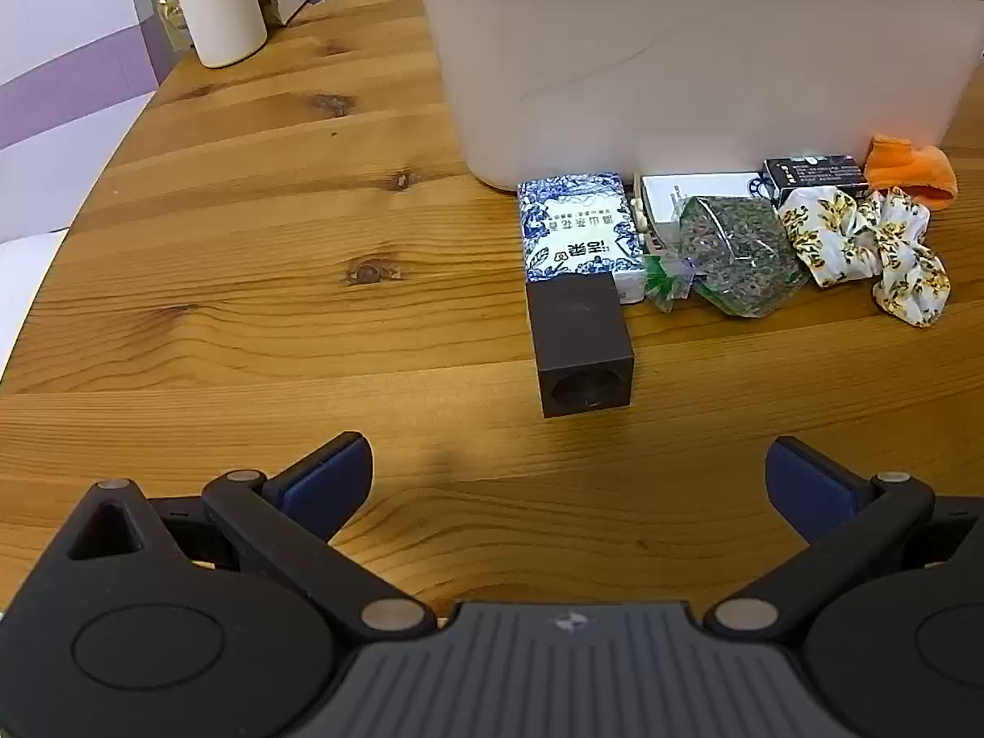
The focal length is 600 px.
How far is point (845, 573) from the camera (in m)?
0.066
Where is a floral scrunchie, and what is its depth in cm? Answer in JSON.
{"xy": [869, 245], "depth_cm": 24.1}
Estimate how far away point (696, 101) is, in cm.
26.0
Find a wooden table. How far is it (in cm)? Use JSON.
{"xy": [247, 219], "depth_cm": 29.4}
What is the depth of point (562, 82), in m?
0.248
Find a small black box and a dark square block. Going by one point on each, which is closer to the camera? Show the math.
Small black box: pixel (815, 177), depth ≈ 26.9 cm
Dark square block: pixel (581, 343), depth ≈ 20.1 cm
Depths: 20.1 < 26.9
Answer: dark square block
